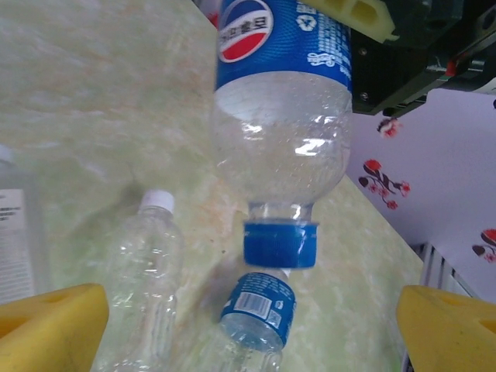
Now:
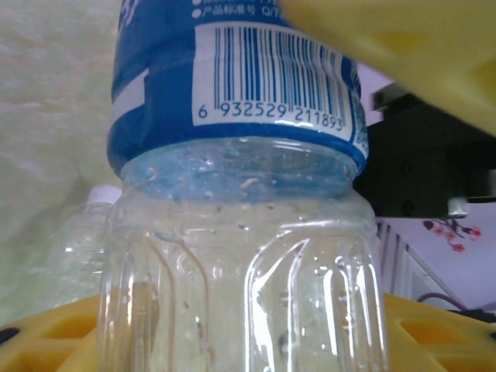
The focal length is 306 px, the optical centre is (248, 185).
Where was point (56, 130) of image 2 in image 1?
[117, 136]
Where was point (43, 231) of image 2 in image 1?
[101, 228]
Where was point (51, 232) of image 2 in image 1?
[107, 229]
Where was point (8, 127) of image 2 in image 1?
[77, 132]
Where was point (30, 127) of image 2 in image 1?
[95, 133]
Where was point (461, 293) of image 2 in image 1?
out of view
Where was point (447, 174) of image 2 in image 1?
moved
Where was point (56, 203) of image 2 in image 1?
[113, 203]
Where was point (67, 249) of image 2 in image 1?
[120, 247]
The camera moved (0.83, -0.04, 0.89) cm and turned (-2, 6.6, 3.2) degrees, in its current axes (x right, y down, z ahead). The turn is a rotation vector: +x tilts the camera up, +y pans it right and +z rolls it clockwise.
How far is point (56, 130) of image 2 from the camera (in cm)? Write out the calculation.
In image 1: (117, 136)
Lens distortion: small
Without the rotation = (117, 136) rotated by (2, -6.6, -3.2) degrees = (69, 131)
Parallax in x = 69 - 56 = 13 px
Pixels from centre = 69 - 248 = -179 px
Depth = (focal length · move right - pixels from centre · move ahead) / parallax = (306 · 0.83 - (-179) · 0.89) / 13 = (253.98 - (-159.31)) / 13 = 413.29 / 13 = 31.8 cm
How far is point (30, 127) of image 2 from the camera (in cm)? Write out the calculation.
In image 1: (95, 133)
Lens distortion: small
Without the rotation = (95, 133) rotated by (2, -6.6, -3.2) degrees = (44, 128)
Parallax in x = 44 - 30 = 14 px
Pixels from centre = 44 - 248 = -204 px
Depth = (focal length · move right - pixels from centre · move ahead) / parallax = (306 · 0.83 - (-204) · 0.89) / 14 = (253.98 - (-181.56)) / 14 = 435.54 / 14 = 31.1 cm
